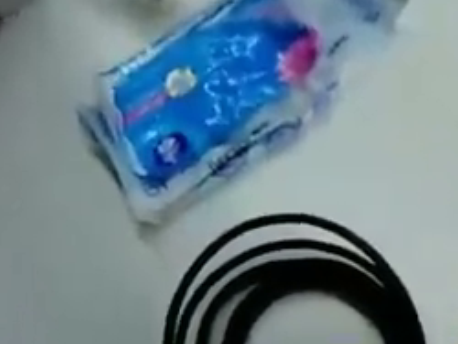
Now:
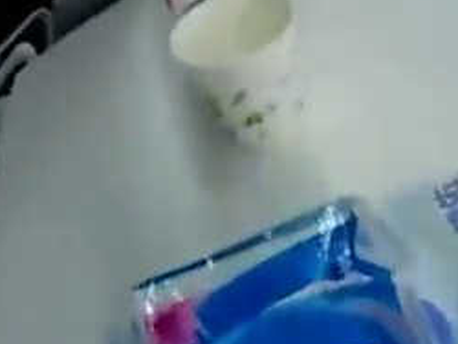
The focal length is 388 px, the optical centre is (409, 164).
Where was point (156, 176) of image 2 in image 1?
[103, 49]
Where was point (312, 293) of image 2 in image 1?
[224, 14]
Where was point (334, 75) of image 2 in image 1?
out of view
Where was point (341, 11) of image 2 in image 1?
out of view
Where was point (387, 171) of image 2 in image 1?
out of view
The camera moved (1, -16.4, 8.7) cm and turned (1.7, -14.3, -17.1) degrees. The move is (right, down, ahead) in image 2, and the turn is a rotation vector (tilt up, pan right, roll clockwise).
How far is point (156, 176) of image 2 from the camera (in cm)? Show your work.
In image 1: (103, 49)
Lens distortion: too large to triangulate
Depth: about 21.7 cm
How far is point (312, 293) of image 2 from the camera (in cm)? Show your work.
In image 1: (224, 14)
Lens distortion: too large to triangulate
Depth: about 14.9 cm
